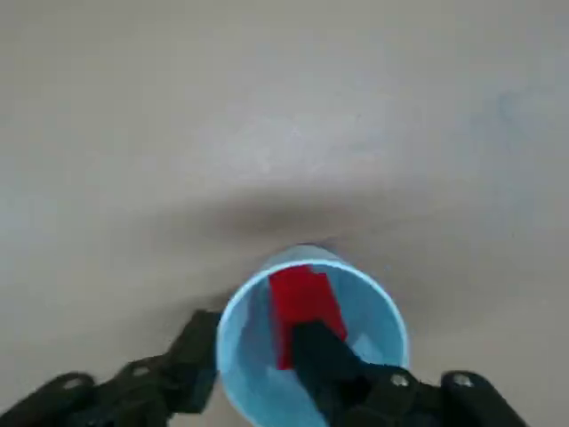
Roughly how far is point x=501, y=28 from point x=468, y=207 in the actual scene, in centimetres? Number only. 10.7
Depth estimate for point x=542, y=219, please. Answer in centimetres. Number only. 21.2
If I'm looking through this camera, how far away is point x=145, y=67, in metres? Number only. 0.203
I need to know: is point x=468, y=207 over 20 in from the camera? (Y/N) N
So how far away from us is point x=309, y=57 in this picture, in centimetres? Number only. 20.2
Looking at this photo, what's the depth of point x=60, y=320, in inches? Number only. 8.7
